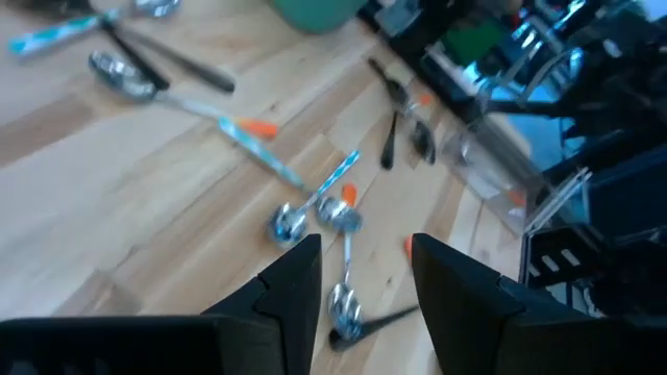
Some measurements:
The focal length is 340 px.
Question: Which way and how far, on each of its three axes, should the hand travel to reach the thin handle located at (212, 76)?
Answer: left: 0.143 m, up: 0.048 m, forward: 0.278 m

Question: Find the gripper displacement, left-right and up-down in the camera view, that aligns it with the dark spoon located at (341, 344).
Answer: left: 0.007 m, down: 0.177 m

Question: Give me the depth of the dark spoon located at (341, 344).
Answer: 0.302 m

